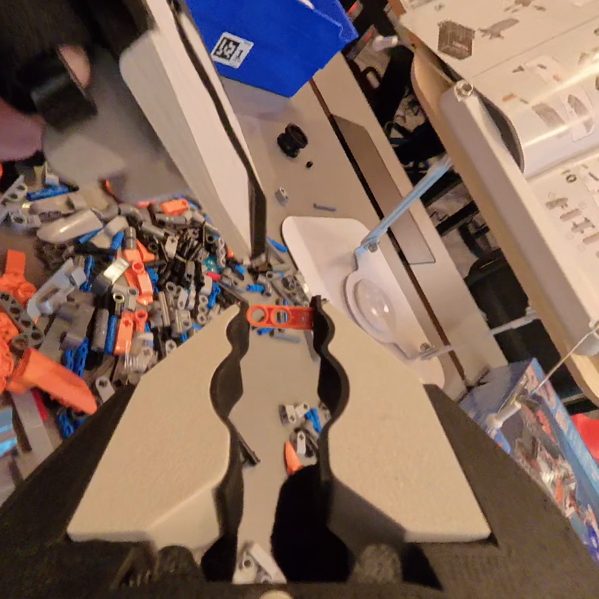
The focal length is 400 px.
What margin of depth does the spot at (437, 209) have over the spot at (311, 269) in centimetres? Round it. Format: JSON -> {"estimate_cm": 248}
Give the depth of the spot at (548, 293) relative to the camera. Report lengths in centimetres. Round it. Format: JSON -> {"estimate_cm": 28}
Camera distance of the spot at (254, 0) in centimetres? Round it. Format: JSON -> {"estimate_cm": 38}
Tell me if the spot at (72, 293) is nearer to the camera than 40 cm. Format: JSON -> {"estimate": true}
Depth reading at the spot at (247, 189) in centimetres? Round it. Format: JSON -> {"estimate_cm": 14}
Is distance camera to the spot at (244, 255) smaller than 20 cm? Format: JSON -> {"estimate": true}
The spot at (548, 293) is how far from the spot at (311, 269) in centimetres? Round it. Format: JSON -> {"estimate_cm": 19}
